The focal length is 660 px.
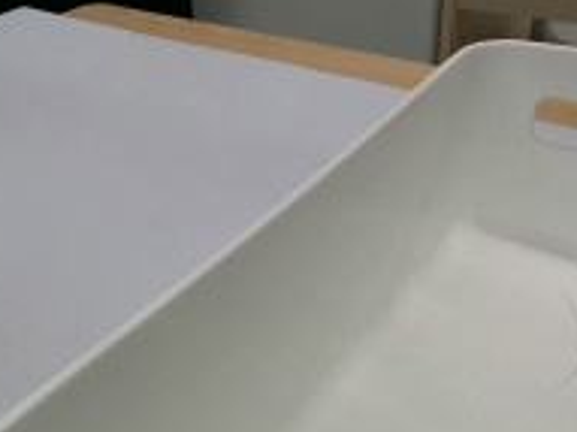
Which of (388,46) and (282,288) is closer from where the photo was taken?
(282,288)

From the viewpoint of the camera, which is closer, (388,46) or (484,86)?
(484,86)

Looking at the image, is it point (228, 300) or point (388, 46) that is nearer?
point (228, 300)

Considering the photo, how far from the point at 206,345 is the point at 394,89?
34.1 cm

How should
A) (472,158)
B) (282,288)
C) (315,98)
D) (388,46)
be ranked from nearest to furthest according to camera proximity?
1. (282,288)
2. (472,158)
3. (315,98)
4. (388,46)

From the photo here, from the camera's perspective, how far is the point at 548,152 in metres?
0.295

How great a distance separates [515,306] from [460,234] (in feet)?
0.150

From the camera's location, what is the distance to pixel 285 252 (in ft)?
0.640

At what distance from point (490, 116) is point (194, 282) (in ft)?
0.599

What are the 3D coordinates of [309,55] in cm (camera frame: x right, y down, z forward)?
(1.7, -14.4, 59.4)

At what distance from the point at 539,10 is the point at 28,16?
1.121 meters

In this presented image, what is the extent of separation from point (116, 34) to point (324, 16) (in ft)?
3.833

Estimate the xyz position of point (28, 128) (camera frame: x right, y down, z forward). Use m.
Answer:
(-0.187, -0.063, 0.452)

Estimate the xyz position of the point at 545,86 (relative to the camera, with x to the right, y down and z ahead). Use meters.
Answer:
(0.104, -0.053, 0.281)

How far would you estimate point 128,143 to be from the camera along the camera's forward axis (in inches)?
16.84

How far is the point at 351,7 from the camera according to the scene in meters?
1.645

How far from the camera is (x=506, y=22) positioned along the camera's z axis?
1782 millimetres

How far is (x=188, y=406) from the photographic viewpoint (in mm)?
176

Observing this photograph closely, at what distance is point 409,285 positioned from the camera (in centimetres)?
28.9

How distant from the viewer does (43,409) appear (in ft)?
0.433

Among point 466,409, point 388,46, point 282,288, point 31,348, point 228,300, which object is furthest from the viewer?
point 388,46

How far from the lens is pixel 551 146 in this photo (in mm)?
293

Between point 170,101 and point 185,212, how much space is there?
0.152 m
